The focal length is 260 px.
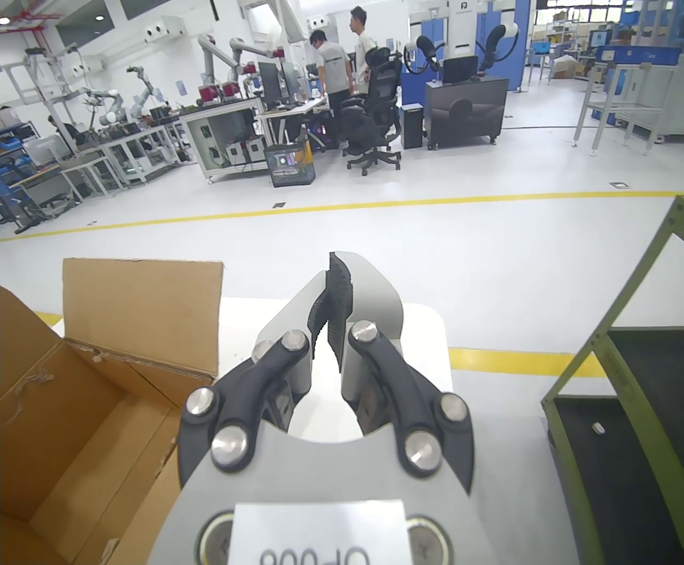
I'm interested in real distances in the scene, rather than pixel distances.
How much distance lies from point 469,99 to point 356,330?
11.913ft

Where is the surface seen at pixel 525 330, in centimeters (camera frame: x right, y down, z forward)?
(85.2, 24.9, 107.2)

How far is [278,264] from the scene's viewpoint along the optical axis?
179.0cm

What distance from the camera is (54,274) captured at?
227.1 centimetres

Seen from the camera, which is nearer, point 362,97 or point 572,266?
point 572,266

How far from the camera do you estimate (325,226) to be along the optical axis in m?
2.09

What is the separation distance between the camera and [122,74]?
467.2 centimetres

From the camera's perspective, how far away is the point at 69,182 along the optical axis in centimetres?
382.4

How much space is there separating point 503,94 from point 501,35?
0.59 metres

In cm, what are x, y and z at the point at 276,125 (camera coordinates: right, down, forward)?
(-65.0, -177.2, 304.2)

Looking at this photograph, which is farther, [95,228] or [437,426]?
[95,228]

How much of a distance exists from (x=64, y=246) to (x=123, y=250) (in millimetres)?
1077

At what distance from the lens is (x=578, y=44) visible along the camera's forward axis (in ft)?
14.61

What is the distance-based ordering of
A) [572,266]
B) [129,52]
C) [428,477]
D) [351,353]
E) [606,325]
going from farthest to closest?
[129,52], [572,266], [606,325], [351,353], [428,477]

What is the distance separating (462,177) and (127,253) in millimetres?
3209

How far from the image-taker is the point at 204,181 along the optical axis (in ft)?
12.06

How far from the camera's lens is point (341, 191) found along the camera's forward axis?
2570 mm

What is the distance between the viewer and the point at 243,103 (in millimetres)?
2941

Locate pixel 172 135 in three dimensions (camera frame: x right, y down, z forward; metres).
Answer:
(-2.849, -2.500, 4.534)

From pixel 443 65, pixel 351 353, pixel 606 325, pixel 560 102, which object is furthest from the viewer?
pixel 560 102

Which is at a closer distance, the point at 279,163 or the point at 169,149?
the point at 279,163

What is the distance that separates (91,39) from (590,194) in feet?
27.46

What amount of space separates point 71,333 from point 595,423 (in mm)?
1231
